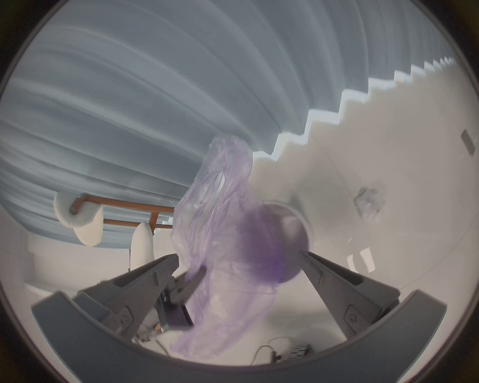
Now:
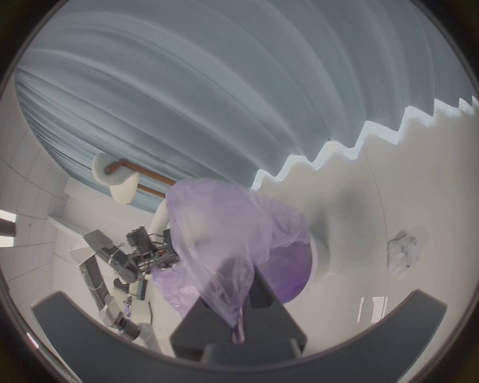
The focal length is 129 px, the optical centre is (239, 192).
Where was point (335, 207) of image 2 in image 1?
[301, 187]
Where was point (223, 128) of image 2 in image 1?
[185, 140]
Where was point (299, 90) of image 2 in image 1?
[251, 94]
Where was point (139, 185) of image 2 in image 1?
[106, 220]
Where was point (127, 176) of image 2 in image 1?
[94, 212]
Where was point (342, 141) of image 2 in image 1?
[293, 131]
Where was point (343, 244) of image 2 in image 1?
[318, 214]
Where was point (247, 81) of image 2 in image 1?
[206, 91]
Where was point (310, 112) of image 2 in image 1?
[262, 111]
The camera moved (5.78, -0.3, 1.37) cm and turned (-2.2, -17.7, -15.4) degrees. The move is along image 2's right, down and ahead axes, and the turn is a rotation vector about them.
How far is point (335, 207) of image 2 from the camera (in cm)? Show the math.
In image 1: (301, 187)
Lens distortion: too large to triangulate
Estimated depth ≈ 38.4 cm
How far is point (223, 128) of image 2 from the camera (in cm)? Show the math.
In image 1: (185, 140)
Lens distortion: too large to triangulate
Estimated depth ≈ 44.5 cm
